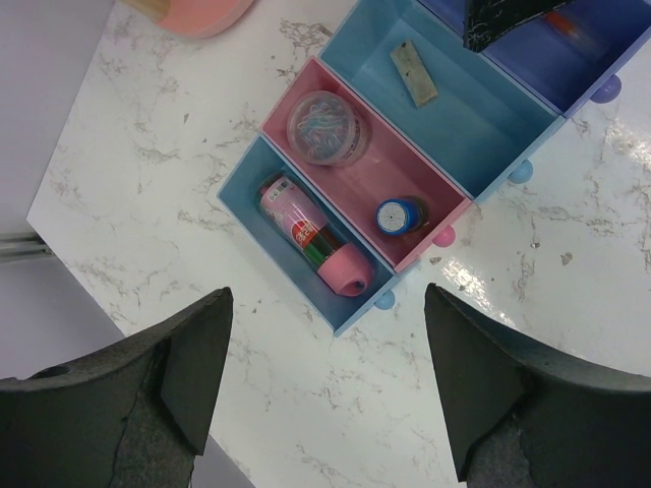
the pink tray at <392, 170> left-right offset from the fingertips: 5.8 cm right
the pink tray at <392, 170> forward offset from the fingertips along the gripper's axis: 20.5 cm
